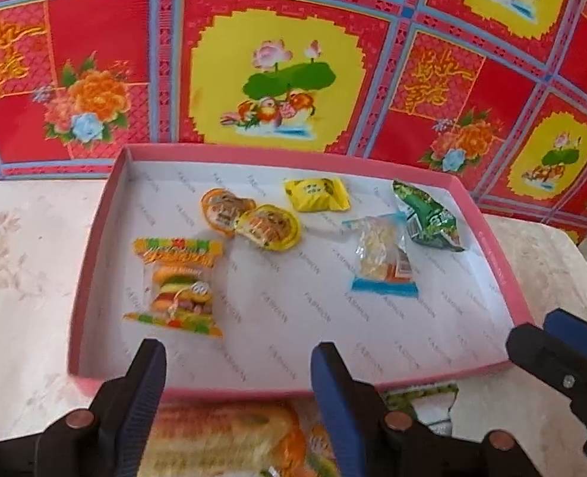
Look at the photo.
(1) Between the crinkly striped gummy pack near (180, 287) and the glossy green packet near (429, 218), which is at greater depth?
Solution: the glossy green packet
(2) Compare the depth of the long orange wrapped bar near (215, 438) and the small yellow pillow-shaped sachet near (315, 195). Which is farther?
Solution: the small yellow pillow-shaped sachet
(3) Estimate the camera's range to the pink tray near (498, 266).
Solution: 0.252 metres
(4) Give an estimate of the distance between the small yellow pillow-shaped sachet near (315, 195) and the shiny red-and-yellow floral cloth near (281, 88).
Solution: 0.080 metres
